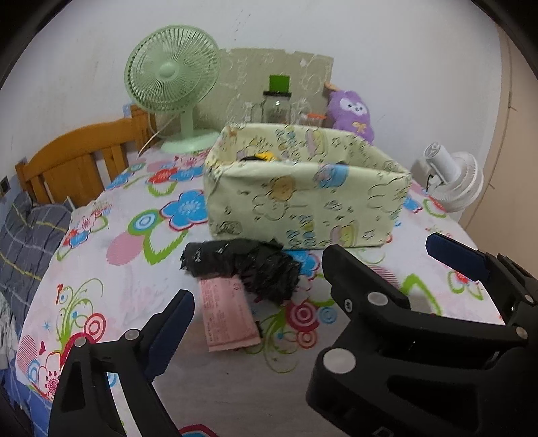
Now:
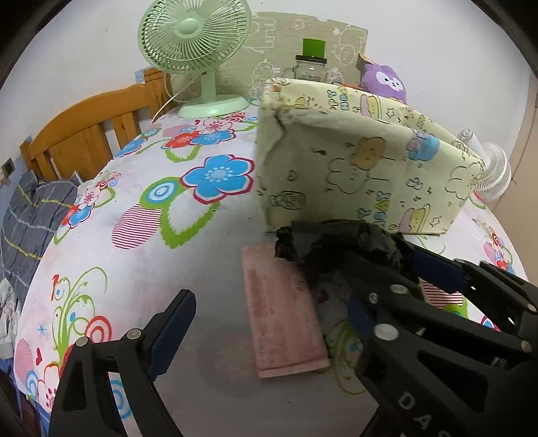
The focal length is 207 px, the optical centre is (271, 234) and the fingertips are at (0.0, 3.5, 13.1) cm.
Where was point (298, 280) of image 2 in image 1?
[235, 282]
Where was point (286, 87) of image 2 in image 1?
[241, 131]
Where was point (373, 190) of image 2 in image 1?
[295, 215]
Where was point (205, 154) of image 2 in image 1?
[180, 189]
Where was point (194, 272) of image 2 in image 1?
[166, 281]
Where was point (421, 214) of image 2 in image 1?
[350, 230]
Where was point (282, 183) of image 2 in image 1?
[222, 216]
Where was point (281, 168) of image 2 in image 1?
[220, 206]
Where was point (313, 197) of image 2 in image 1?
[247, 224]
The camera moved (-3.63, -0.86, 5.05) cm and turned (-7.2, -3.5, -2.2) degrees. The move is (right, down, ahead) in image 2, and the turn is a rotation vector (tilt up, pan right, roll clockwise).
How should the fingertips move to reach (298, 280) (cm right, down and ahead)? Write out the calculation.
In image 1: (235, 282)
Lens distortion: small
Corrected for the turn = (235, 282) rotated by (7.2, 3.5, 2.2) degrees = (247, 254)
Shift in x = 247 - 298 = -51 px
Pixels from centre = 247 - 271 = -24 px
Depth = (focal length · move right - pixels from centre · move ahead) / shift = (207 · (-3.63) - (-24) · 5.05) / (-51) = (-751.41 - (-121.2)) / (-51) = -630.21 / (-51) = 12.4 cm
Right of the camera = (x - centre x) · depth / focal length = (298 - 271) · 12.4 / 207 = 1.6 cm
Down from the camera = (y - centre y) · depth / focal length = (280 - 234) · 12.4 / 207 = 2.8 cm
Offset = (right, down, depth) - fingertips = (1.6, 2.8, 12.4) - (0.0, 3.5, 13.1) = (1.6, -0.7, -0.7) cm
Between the fingers? yes
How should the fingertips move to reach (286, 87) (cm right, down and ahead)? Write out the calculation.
In image 1: (241, 131)
Lens distortion: too large to triangulate
Estimated depth ≈ 19.1 cm
Right of the camera ≈ 1.8 cm
Down from the camera ≈ -16.8 cm
Offset = (right, down, depth) - fingertips = (1.8, -16.8, 19.1) - (0.0, 3.5, 13.1) = (1.8, -20.3, 6.0) cm
Between the fingers? no
